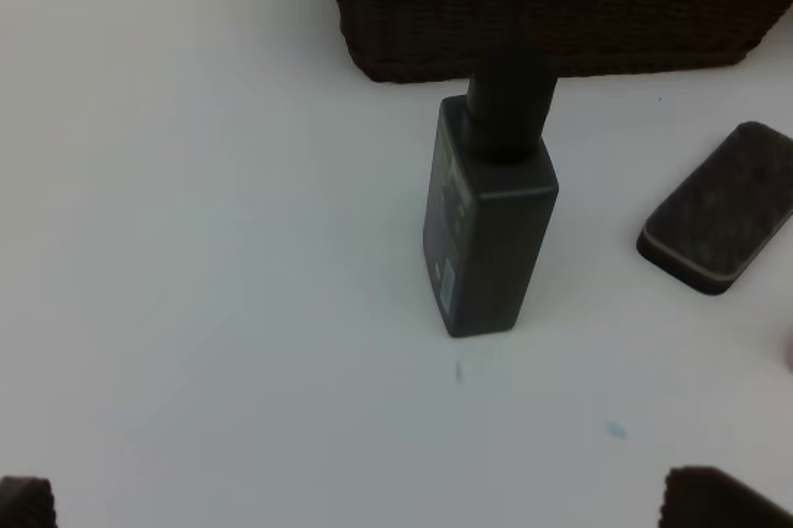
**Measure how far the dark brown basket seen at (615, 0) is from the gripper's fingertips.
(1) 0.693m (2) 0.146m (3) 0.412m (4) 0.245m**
(3)

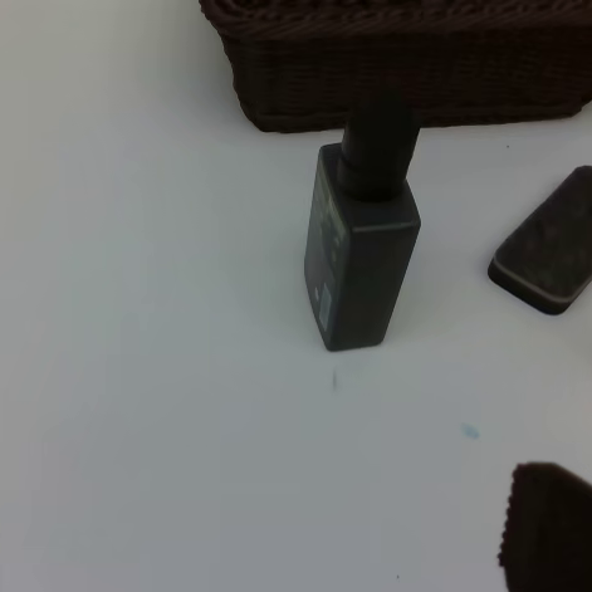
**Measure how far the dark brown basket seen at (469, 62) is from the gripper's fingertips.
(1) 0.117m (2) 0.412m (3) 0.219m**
(2)

